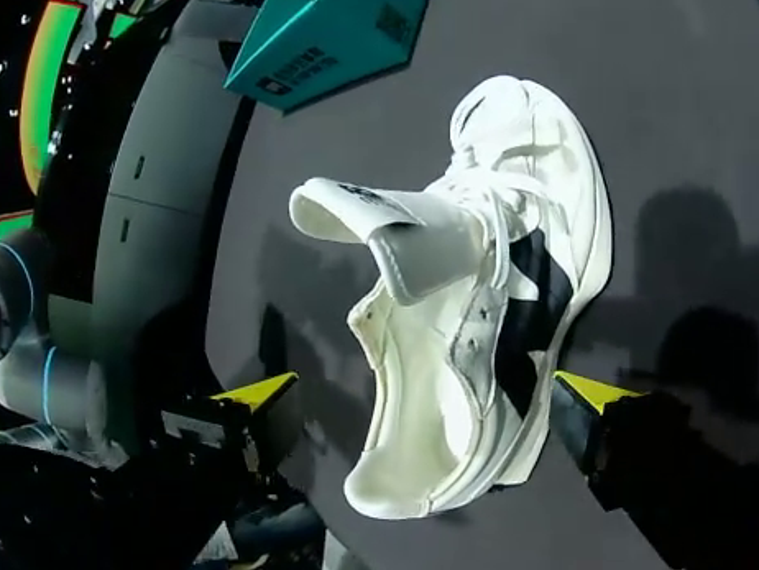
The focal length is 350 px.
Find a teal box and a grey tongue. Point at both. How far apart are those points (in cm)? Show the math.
Teal box: at (340, 17), depth ~ 30.2 cm
Grey tongue: at (424, 242), depth ~ 11.9 cm
Difference across the image ~ 26.6 cm
Depth difference = 30.2 - 11.9 = 18.3 cm
Distance = sqrt(difference across the image**2 + depth difference**2) = sqrt(26.6**2 + 18.3**2) = 32.3 cm
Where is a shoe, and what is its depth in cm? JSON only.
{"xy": [493, 255], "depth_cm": 15.5}
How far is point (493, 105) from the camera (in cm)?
19.8
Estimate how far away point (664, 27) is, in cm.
17.9
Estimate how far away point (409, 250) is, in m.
0.111
